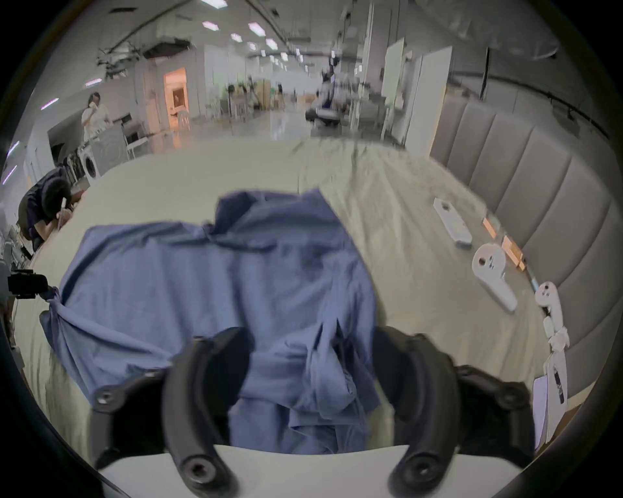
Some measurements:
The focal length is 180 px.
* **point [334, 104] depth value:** 303cm
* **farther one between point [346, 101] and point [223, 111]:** point [223, 111]
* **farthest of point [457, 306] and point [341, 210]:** point [341, 210]
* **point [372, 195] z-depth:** 38cm
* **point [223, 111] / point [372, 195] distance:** 682cm
